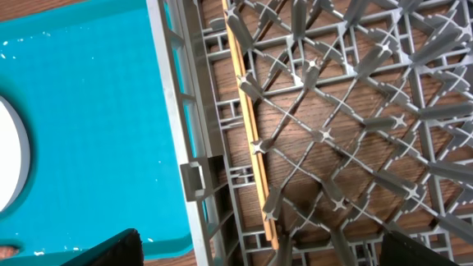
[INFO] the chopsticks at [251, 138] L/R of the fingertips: Left
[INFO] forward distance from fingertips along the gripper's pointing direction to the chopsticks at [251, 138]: 186 millimeters
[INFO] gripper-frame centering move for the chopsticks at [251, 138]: Left: 10 millimeters, then down: 37 millimeters
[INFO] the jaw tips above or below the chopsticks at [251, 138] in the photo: Below
